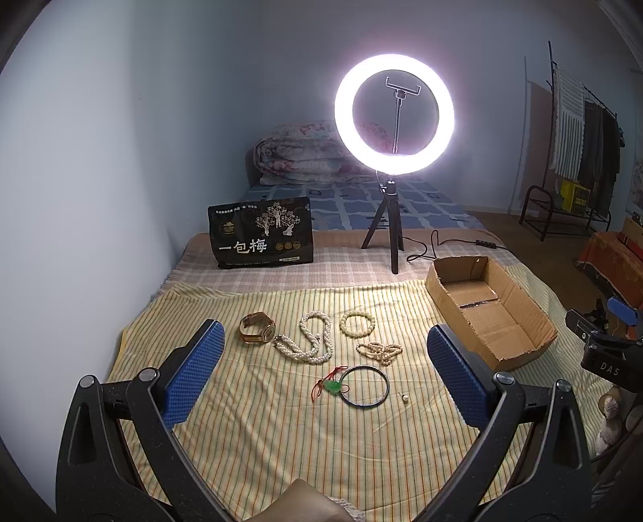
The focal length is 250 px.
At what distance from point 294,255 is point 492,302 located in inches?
17.78

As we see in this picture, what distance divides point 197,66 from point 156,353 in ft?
2.673

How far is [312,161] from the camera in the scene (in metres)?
1.193

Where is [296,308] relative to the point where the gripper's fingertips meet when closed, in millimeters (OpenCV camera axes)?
(-46, 65, 310)

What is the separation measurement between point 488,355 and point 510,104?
219.0 cm

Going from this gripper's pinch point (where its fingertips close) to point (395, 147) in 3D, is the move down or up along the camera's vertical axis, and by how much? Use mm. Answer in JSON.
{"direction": "up", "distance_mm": 253}

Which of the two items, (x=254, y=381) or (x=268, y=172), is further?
(x=268, y=172)

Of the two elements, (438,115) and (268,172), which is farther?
(268,172)

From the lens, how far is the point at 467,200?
180.7cm

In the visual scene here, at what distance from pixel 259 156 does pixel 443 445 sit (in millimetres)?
1255

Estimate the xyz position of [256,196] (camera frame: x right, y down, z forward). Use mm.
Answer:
(-307, -264, 1106)

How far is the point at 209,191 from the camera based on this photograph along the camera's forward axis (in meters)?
0.767

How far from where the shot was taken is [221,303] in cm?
44.0

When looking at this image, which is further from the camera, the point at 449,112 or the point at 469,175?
the point at 469,175

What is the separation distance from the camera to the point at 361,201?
1010 millimetres

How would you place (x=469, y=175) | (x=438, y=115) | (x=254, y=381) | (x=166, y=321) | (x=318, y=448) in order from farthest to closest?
(x=469, y=175) > (x=438, y=115) > (x=166, y=321) > (x=254, y=381) > (x=318, y=448)

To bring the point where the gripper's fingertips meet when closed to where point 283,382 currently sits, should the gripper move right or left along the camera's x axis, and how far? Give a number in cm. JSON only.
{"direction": "left", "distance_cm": 5.5}

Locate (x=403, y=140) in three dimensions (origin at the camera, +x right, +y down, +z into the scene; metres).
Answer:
(0.169, -0.236, 0.458)

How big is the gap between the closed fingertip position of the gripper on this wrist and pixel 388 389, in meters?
0.239

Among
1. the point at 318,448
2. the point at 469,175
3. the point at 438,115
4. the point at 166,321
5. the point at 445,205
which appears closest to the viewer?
the point at 318,448

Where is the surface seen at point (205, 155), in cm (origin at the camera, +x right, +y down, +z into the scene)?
(-39.0, -32.7, 72.0)

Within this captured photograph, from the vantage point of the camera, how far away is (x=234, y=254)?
21.33 inches

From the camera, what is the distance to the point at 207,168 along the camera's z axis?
0.741 meters

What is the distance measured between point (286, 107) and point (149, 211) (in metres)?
1.260

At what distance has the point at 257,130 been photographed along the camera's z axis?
135.1 cm

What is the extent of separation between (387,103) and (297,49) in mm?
707

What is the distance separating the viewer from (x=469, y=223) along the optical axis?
2.682 ft
